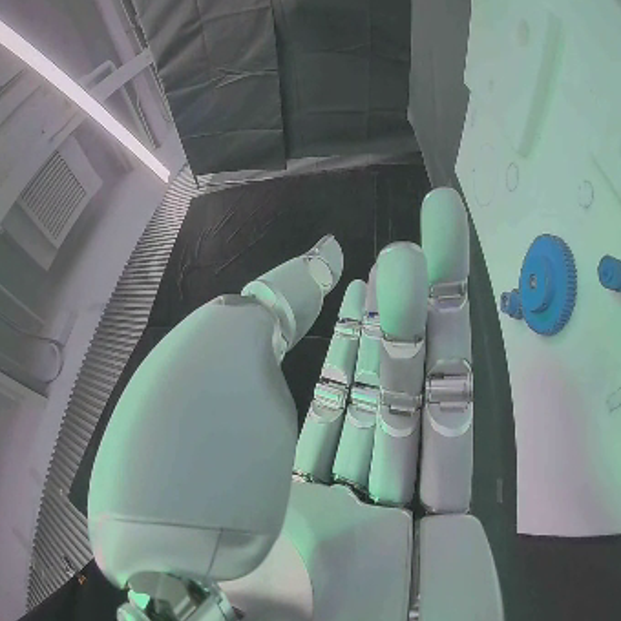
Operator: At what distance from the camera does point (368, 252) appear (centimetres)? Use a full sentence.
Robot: The distance from the camera to point (368, 252) is 85.3 cm.
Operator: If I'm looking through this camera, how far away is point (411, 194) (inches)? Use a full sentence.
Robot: Looking through the camera, point (411, 194) is about 37.2 in away.
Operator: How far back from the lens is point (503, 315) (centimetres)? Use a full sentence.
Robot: Point (503, 315) is at a depth of 21.3 cm.
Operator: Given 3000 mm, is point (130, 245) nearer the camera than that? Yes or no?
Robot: yes
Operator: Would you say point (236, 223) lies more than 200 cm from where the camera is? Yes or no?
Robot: no
